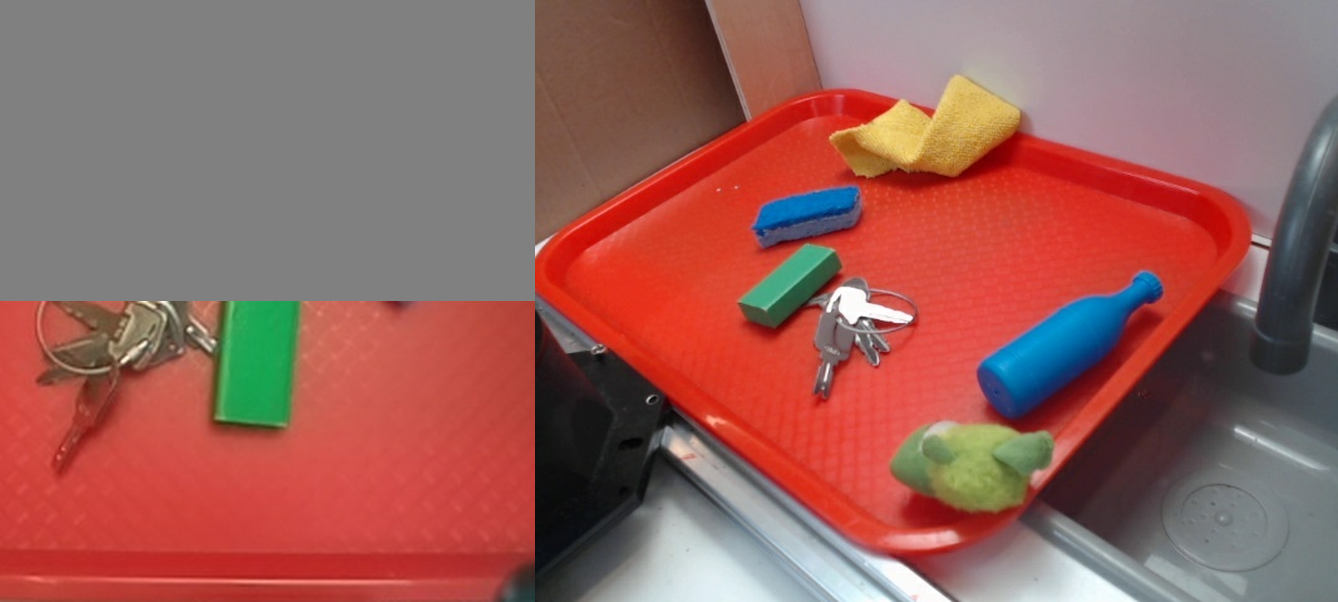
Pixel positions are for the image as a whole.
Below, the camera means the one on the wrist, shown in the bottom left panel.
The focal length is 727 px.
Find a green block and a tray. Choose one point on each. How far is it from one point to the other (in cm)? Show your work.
Green block: pixel (259, 341), depth ≈ 29.6 cm
Tray: pixel (485, 471), depth ≈ 30.7 cm
Offset in the image plane ≈ 11.1 cm
Depth offset = 30.7 − 29.6 = 1.1 cm
Total distance = √(offset in the image plane² + depth offset²) = √(11.1² + 1.1²) = 11.2 cm
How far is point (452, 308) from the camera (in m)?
0.312
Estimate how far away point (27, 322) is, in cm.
30.5
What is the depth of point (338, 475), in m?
0.305
